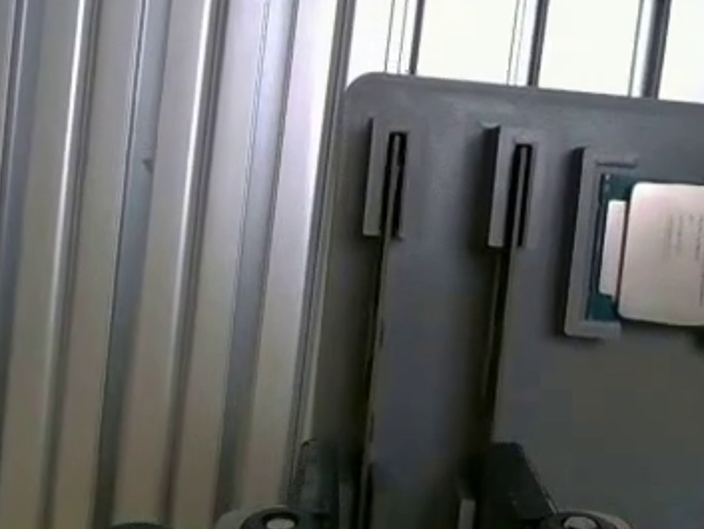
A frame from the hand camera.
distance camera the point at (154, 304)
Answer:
It's 256 millimeters away.
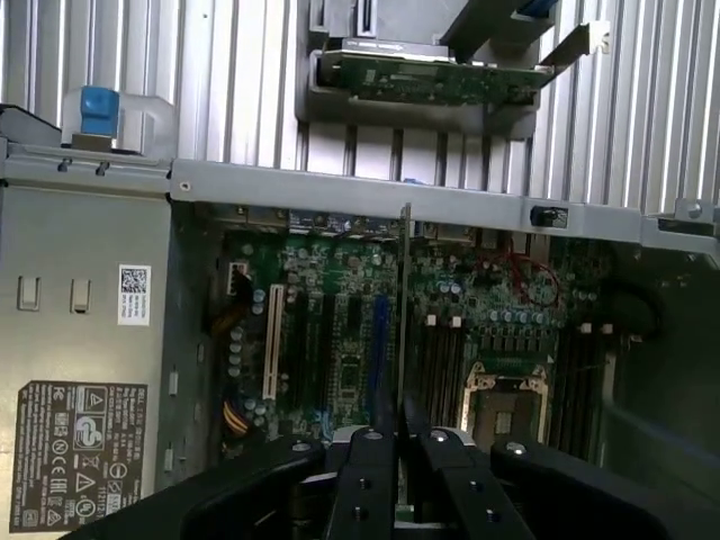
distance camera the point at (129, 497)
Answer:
It's 192 millimeters away.
